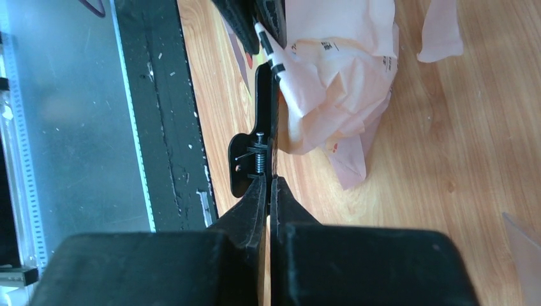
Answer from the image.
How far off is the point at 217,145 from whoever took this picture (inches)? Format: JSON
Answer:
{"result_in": 13.9}
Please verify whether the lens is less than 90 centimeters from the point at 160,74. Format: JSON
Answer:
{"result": true}
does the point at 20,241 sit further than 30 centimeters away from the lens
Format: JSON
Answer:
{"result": true}
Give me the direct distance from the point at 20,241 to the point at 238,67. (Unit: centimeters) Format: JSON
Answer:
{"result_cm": 66.2}
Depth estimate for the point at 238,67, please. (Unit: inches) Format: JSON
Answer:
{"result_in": 13.1}
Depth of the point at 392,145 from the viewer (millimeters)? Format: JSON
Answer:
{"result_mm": 260}
